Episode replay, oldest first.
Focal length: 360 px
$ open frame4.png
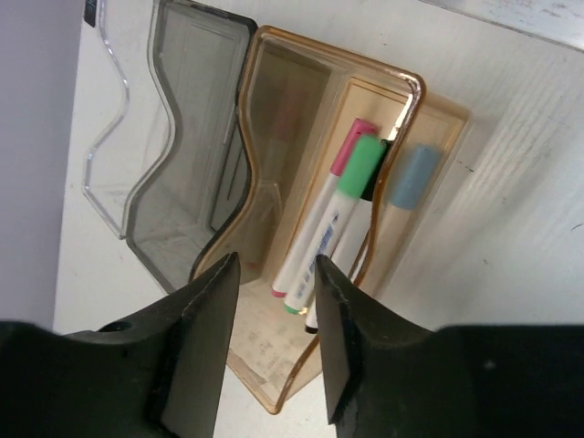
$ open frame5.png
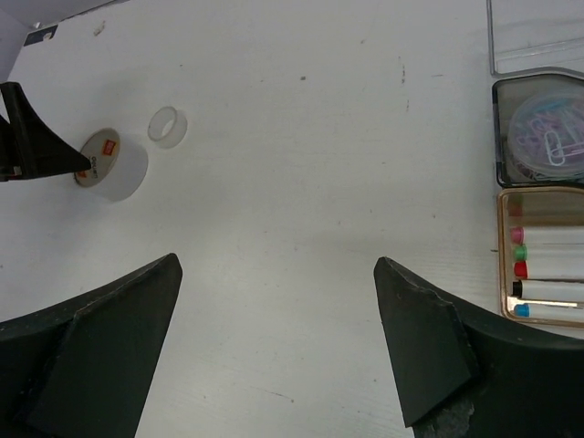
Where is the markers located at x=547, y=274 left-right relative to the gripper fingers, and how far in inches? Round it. About 7 inches right.
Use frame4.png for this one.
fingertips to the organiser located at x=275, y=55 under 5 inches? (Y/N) Y.
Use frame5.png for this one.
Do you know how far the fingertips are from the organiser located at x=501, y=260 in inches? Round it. 6 inches.
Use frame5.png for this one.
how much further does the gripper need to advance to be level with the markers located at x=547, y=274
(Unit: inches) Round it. Roughly 2 inches ahead of the tips.
